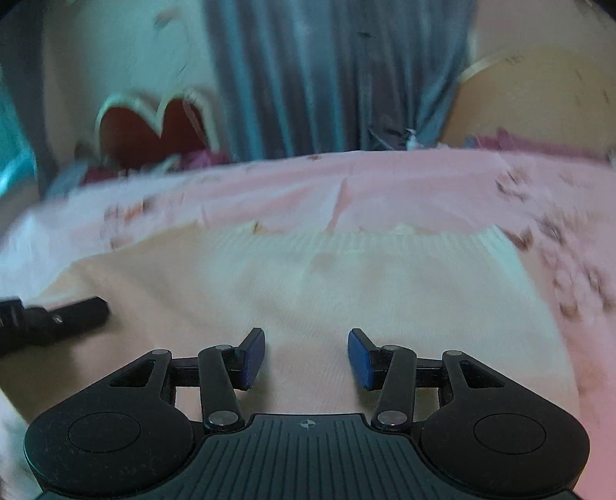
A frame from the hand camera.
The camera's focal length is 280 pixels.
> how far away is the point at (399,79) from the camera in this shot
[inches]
The depth is 44.2 inches.
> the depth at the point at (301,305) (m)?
Approximately 0.193 meters.
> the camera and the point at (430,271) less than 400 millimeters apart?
yes
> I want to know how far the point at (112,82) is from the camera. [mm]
The point at (112,82) sits about 1326 millimeters away.
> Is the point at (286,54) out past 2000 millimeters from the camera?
no
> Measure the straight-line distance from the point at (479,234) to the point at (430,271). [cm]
My estimate is 7.9 centimeters.
